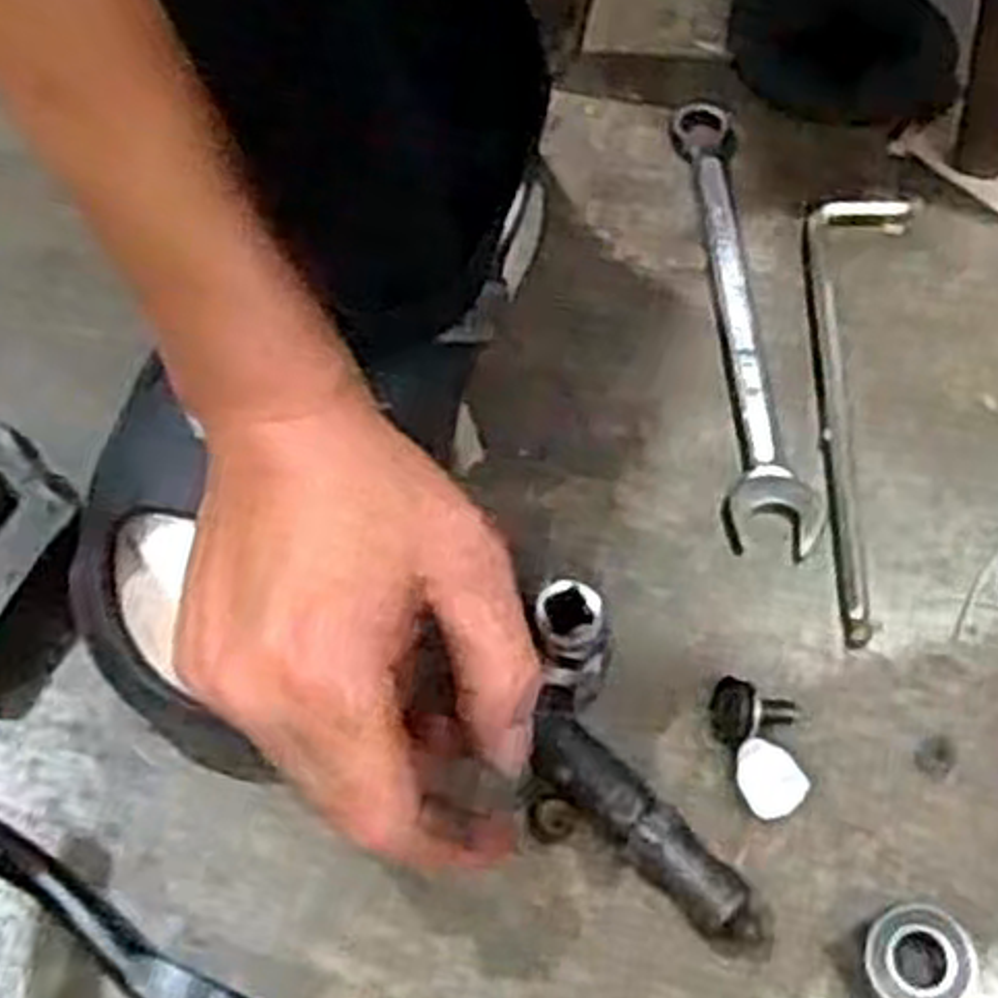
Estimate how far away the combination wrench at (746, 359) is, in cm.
57.4
